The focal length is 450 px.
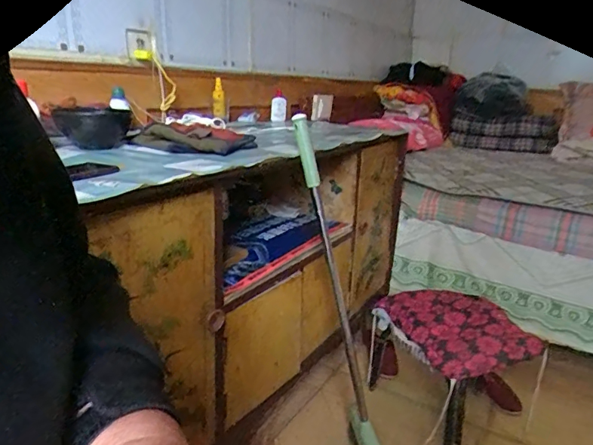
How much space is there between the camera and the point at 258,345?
1.095m

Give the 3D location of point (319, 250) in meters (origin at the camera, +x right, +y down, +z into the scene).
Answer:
(0.061, 0.073, 1.195)

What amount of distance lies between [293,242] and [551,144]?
1.180m

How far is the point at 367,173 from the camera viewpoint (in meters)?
1.468

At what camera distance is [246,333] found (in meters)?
1.071

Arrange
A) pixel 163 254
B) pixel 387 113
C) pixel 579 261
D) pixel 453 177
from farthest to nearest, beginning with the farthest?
pixel 387 113 > pixel 453 177 > pixel 579 261 > pixel 163 254

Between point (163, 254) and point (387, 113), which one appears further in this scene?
point (387, 113)

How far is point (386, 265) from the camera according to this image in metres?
1.724

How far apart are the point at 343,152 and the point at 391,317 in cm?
51.4

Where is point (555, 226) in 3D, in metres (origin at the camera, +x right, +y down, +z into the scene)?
(0.769, 0.012, 1.344)

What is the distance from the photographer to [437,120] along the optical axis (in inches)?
103.05

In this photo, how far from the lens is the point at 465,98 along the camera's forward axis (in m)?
2.329

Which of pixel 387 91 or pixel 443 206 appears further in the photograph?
pixel 387 91

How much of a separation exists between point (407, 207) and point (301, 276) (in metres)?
0.668

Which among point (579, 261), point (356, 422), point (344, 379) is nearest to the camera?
point (356, 422)

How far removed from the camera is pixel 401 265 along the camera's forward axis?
1695 mm

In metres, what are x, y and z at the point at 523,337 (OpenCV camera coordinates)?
(0.564, 0.286, 1.126)

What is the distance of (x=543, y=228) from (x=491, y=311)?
337 millimetres

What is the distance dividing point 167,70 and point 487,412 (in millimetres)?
1390

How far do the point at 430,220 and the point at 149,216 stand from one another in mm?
1129

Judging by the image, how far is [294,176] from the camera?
1.444 meters

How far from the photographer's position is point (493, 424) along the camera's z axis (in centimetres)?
134.4

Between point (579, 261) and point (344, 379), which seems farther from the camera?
point (344, 379)
